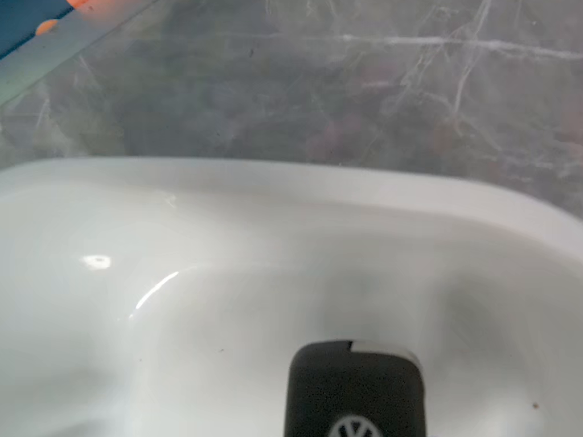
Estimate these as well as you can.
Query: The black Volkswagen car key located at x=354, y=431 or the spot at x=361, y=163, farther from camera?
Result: The spot at x=361, y=163
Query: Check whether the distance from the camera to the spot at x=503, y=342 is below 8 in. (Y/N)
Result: Y
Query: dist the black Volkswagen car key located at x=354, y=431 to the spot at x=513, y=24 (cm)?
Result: Roughly 13.2 cm
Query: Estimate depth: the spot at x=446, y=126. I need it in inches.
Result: Roughly 5.0 in
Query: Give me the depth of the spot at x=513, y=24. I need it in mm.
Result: Roughly 127 mm
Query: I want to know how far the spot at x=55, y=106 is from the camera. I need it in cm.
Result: Roughly 17.4 cm
